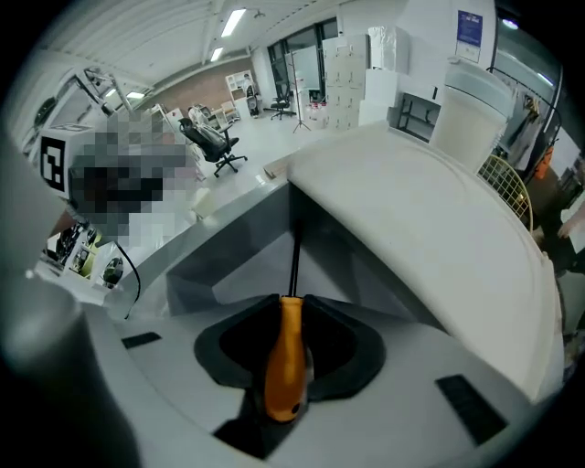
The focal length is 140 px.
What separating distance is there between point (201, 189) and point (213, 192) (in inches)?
21.91

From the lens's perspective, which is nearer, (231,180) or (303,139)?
(231,180)

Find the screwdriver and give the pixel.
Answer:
(288, 362)

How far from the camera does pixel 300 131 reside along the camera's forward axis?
260.3 centimetres

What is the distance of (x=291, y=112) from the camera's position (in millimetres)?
3469

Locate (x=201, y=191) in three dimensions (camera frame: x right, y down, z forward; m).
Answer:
(-0.975, -0.414, 1.278)

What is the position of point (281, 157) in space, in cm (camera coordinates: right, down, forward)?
(-18.0, -109.5, 193.5)

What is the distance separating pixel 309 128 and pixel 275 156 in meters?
1.342

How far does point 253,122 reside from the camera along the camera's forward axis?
3634 millimetres

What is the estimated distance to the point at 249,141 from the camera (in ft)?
8.951

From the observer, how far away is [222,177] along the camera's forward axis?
199.9 cm

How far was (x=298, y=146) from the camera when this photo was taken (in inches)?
86.40

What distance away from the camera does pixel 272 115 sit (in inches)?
149.17

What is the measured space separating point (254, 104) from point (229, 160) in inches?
157.49

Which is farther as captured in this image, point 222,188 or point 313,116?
point 313,116

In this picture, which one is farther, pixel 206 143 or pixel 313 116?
pixel 313 116

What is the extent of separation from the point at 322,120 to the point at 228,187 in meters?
2.470

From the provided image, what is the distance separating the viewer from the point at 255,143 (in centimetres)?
259.3

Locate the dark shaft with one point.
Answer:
(294,260)
